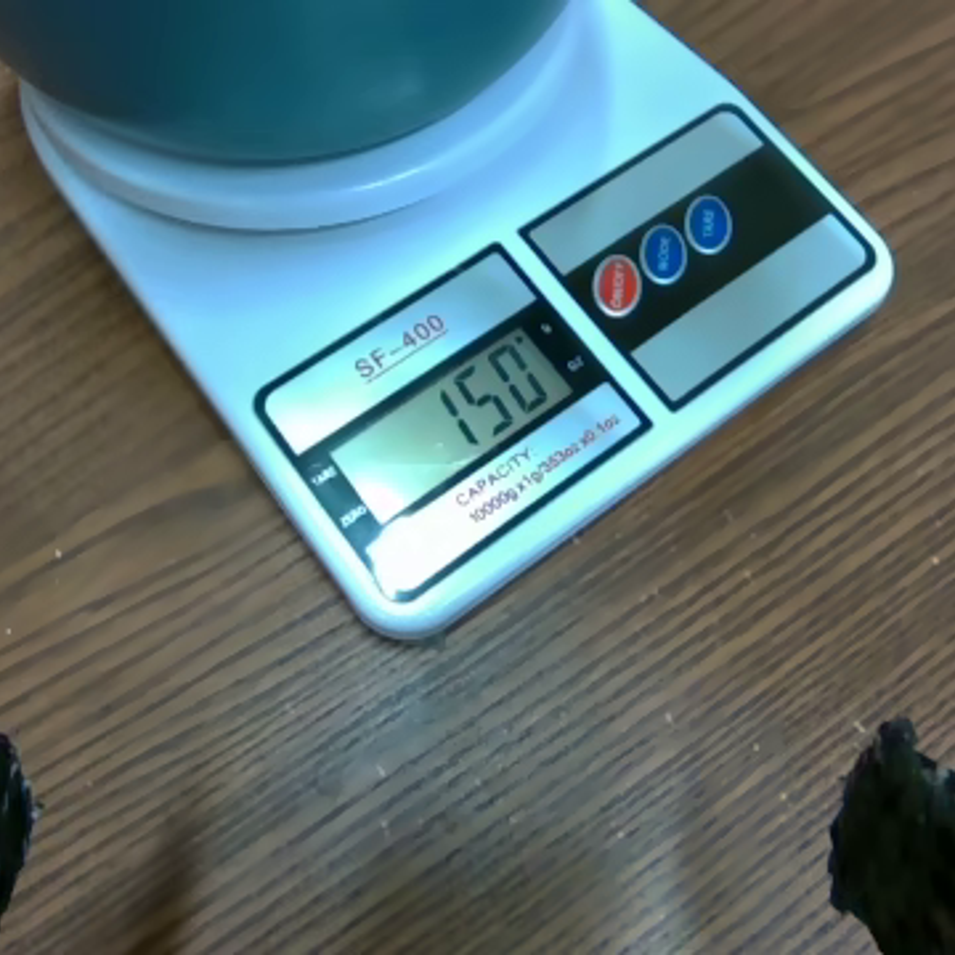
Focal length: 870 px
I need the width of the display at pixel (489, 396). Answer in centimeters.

In reality, the display at pixel (489, 396) is 2.0 centimeters wide.

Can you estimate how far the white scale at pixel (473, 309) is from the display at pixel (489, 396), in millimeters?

Straight-line distance, the display at pixel (489, 396) to the white scale at pixel (473, 309): 21 millimeters.

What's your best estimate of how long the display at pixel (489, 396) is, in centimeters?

Lengthwise, the display at pixel (489, 396) comes in at around 5.0 centimeters.

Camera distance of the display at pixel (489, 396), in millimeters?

The distance from the camera to the display at pixel (489, 396) is 185 millimeters.

